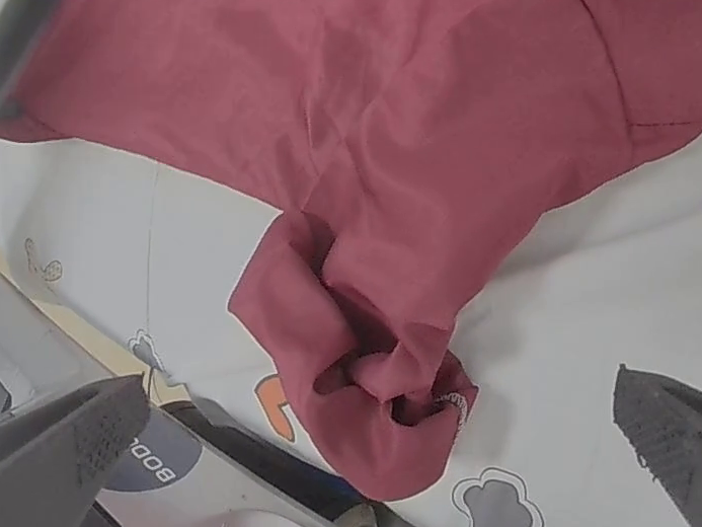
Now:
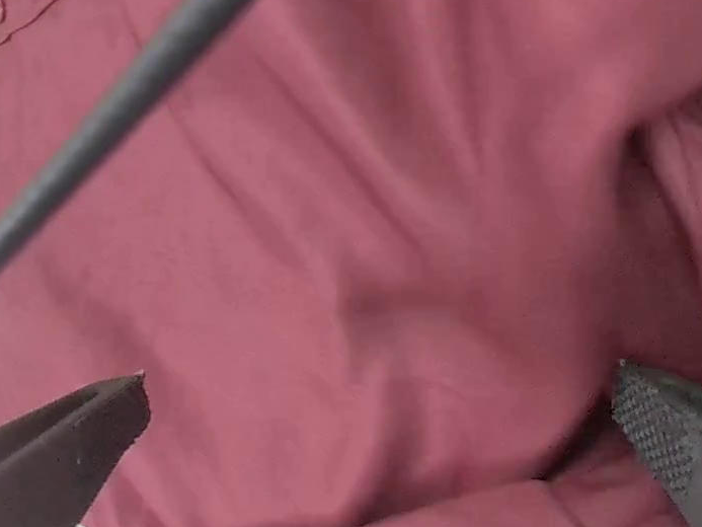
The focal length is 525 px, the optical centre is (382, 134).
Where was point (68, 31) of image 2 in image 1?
out of view
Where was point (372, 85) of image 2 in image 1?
out of view
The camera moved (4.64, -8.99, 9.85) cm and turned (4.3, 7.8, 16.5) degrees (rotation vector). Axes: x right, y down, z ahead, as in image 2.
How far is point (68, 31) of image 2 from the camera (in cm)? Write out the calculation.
Match in image 1: out of view, so can't triangulate
Estimated depth ~ 16.1 cm
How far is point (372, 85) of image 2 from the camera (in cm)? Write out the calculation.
Match in image 1: out of view, so can't triangulate
Estimated depth ~ 11.1 cm
